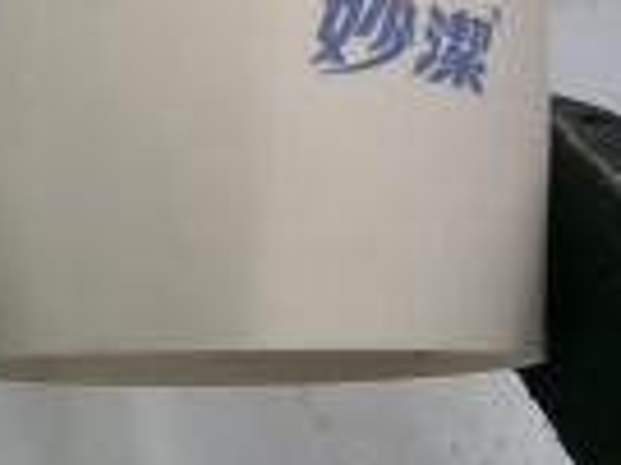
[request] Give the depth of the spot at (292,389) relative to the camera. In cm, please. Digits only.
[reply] 24.7
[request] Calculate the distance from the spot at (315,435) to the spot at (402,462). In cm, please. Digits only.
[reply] 2.1
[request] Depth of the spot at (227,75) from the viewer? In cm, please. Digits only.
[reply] 6.2
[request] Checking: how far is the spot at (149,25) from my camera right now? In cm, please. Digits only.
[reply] 6.1
